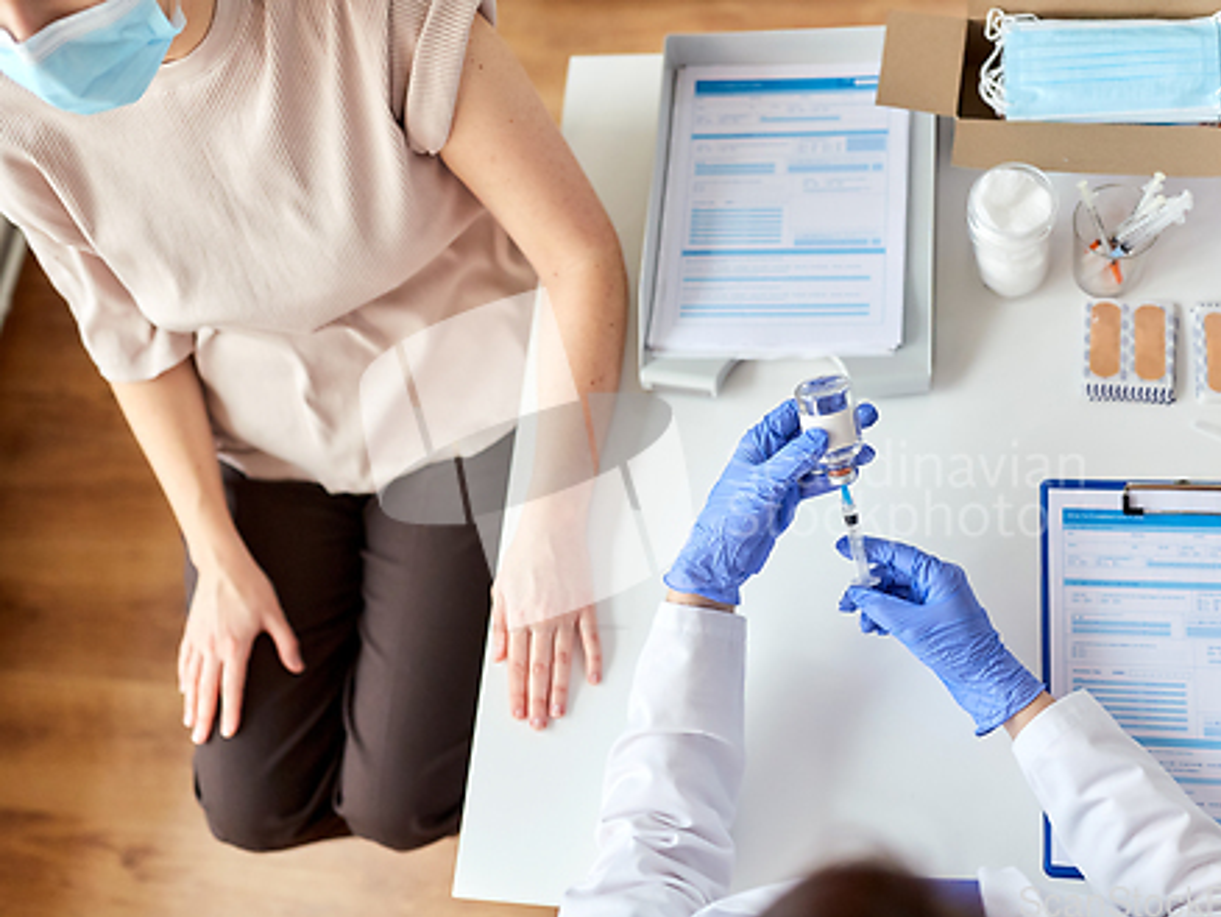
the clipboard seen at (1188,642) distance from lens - 113.1 cm
